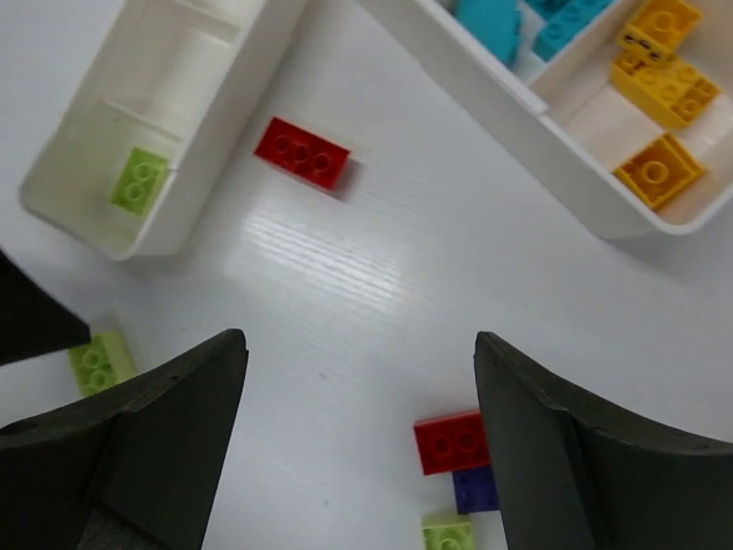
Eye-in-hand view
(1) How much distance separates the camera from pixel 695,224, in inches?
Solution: 9.1 in.
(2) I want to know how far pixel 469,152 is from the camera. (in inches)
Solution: 13.6 in.
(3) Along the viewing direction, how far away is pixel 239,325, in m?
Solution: 0.358 m.
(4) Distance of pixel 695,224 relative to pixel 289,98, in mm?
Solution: 280 mm.
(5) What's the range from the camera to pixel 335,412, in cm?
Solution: 34.0 cm.
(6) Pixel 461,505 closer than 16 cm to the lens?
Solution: No.
